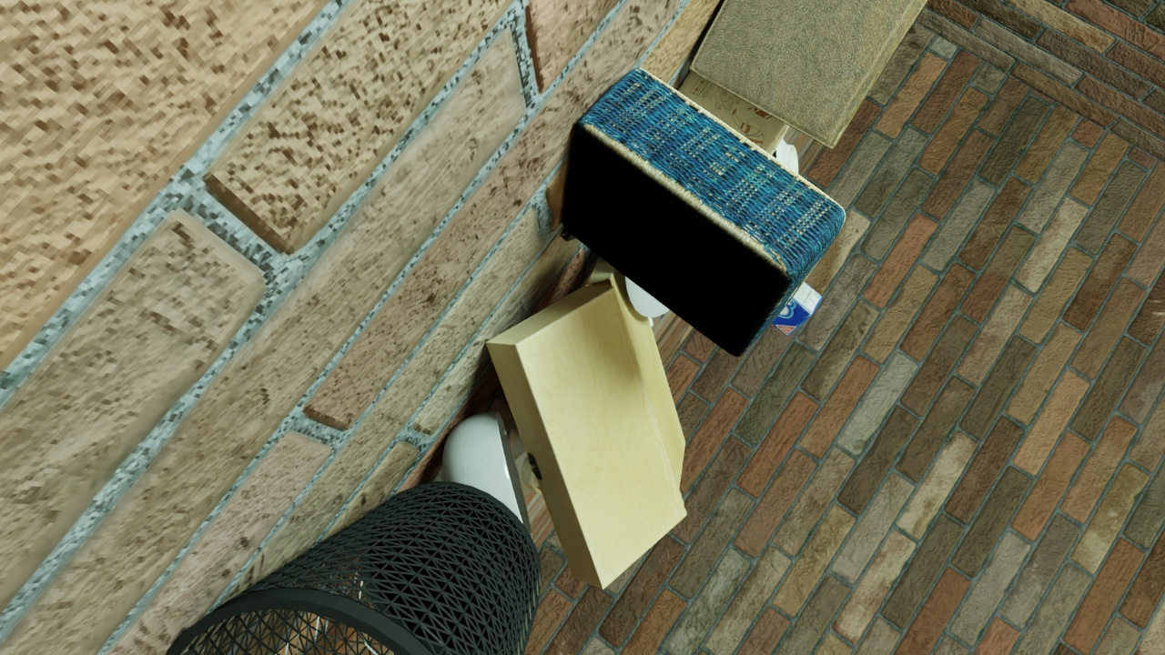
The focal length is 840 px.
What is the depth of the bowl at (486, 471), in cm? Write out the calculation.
Opposite edges: (496, 412), (525, 527)
True size ≈ 11.1 cm
Size in pixels = √((525 − 496)² + (527 − 412)²) = 119 px
Depth = focal length × true size / size in pixels = 840 × 11.1 / 119 = 78.4 cm
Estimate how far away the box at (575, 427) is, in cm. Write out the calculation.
Opposite edges: (555, 301), (648, 548)
True size ≈ 25.7 cm
Size in pixels = √((648 − 555)² + (548 − 301)²) = 264 px
Depth = focal length × true size / size in pixels = 840 × 25.7 / 264 = 81.8 cm
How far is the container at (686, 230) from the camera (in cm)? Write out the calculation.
Opposite edges: (575, 125), (798, 289)
True size ≈ 20.5 cm
Size in pixels = √((798 − 575)² + (289 − 125)²) = 277 px
Depth = focal length × true size / size in pixels = 840 × 20.5 / 277 = 62.2 cm
